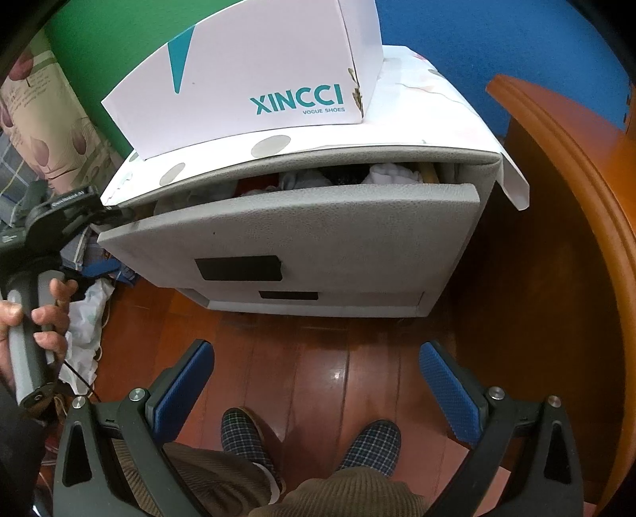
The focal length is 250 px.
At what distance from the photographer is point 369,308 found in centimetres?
43.9

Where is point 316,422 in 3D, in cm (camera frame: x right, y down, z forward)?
(0.2, 34.1, 46.6)

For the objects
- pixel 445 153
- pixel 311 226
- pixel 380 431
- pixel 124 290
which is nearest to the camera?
pixel 445 153

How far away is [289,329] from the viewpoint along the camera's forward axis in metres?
0.585

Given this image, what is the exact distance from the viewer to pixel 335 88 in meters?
0.138

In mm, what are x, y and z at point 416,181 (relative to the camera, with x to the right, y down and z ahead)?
(98, -83, 212)

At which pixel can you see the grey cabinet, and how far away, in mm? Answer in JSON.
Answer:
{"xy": [473, 159], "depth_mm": 134}

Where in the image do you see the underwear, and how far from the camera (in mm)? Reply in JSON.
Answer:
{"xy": [306, 179], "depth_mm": 271}

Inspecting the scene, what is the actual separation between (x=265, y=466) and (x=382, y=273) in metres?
0.471

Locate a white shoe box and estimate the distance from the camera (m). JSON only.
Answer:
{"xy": [254, 76], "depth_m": 0.139}

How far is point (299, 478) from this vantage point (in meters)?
0.404

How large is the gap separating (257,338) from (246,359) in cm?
6.2

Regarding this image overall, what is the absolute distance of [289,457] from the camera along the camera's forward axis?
43.4 centimetres

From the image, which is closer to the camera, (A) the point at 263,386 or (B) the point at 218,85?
(B) the point at 218,85

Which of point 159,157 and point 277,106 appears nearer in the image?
point 277,106

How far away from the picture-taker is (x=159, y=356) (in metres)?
0.649

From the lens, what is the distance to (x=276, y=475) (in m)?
0.398

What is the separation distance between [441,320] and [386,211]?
44.7 centimetres

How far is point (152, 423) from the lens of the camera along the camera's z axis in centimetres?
5.4

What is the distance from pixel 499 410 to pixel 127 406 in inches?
4.81
